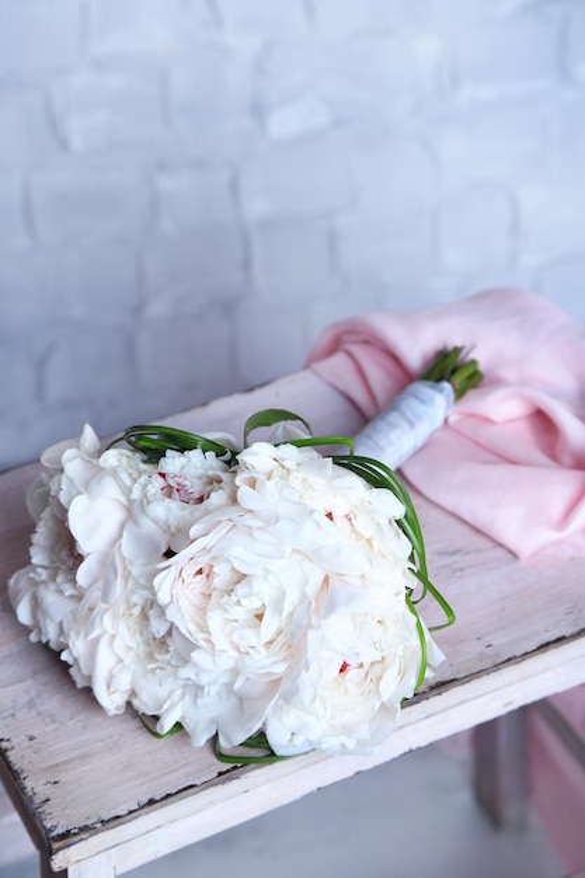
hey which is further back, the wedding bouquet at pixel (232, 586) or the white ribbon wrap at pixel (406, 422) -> the white ribbon wrap
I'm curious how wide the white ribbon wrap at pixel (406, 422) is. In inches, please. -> approximately 1.5 in
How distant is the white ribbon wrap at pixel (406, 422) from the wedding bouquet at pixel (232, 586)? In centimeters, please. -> approximately 32.2 cm
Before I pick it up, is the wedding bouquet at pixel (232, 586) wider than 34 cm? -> no
